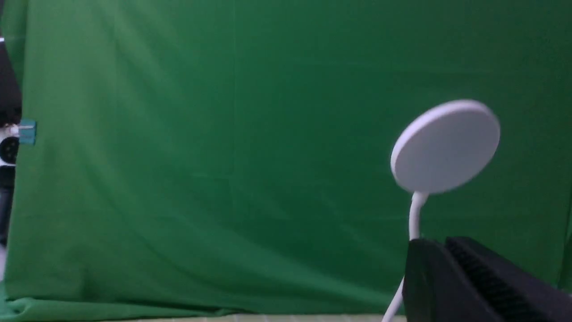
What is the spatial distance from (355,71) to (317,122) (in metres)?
0.09

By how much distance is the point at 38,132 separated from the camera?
1.784 feet

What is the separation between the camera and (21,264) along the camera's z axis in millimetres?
549

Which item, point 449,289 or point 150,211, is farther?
point 150,211

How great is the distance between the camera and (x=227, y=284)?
57.7cm

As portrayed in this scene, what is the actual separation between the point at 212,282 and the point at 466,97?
0.45 m

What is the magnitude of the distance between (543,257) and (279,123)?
47.0cm

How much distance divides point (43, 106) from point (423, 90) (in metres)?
0.52

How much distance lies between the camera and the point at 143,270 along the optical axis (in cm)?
56.7

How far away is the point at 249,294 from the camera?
58.4cm

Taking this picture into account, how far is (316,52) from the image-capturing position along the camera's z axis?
54.4 centimetres

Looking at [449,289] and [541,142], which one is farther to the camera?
[541,142]

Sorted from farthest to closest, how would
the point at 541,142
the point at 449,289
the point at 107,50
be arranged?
the point at 541,142
the point at 107,50
the point at 449,289

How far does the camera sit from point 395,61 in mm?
556

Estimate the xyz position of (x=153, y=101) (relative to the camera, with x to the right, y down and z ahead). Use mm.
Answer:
(-180, -87, 543)

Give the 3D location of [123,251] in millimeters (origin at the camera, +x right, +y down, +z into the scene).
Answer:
(-228, 118, 562)

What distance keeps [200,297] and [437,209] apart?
1.208ft

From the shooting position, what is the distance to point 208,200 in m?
0.57

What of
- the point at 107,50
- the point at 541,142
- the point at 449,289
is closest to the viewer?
the point at 449,289

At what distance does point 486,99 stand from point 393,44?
0.519ft

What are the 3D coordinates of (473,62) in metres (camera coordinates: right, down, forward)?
(0.259, -0.144, 0.566)

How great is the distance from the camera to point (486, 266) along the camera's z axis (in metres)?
0.10
